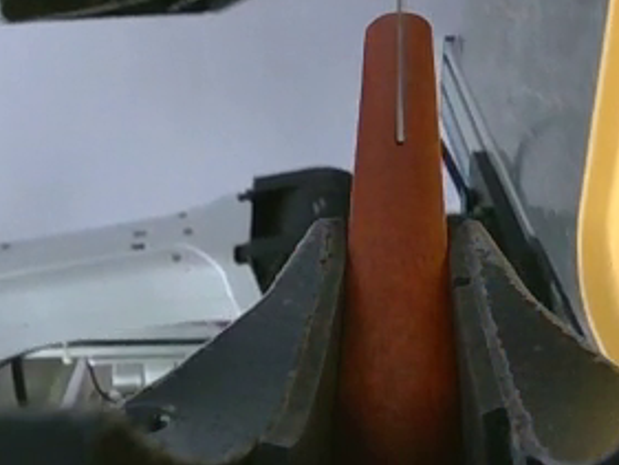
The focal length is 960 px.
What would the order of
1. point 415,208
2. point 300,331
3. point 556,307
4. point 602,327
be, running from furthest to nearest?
point 556,307
point 602,327
point 415,208
point 300,331

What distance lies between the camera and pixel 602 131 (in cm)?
34.7

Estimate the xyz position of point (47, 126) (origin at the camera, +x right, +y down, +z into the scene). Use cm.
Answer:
(-22.8, -9.5, 85.9)

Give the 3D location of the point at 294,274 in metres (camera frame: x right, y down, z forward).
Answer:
(-0.002, 0.005, 0.119)

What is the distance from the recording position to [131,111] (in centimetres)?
85.4

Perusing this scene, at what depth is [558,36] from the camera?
45.0cm

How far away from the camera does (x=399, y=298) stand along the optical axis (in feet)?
0.401

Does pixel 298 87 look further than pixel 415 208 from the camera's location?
Yes

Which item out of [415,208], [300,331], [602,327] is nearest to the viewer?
[300,331]

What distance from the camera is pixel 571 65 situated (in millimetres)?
428

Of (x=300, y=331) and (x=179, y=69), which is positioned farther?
(x=179, y=69)

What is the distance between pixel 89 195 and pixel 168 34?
17.2 centimetres

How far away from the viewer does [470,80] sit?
2.309ft

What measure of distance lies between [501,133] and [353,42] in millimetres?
266

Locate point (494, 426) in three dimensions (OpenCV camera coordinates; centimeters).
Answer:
(1.4, 1.5, 7.4)

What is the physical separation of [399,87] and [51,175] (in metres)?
0.755

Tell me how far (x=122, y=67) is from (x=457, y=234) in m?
0.737

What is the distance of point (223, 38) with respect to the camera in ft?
2.697

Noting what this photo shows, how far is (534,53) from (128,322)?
0.274 m

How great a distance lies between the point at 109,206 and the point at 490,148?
0.405m

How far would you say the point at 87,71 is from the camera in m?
0.835

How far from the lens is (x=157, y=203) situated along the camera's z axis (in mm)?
896
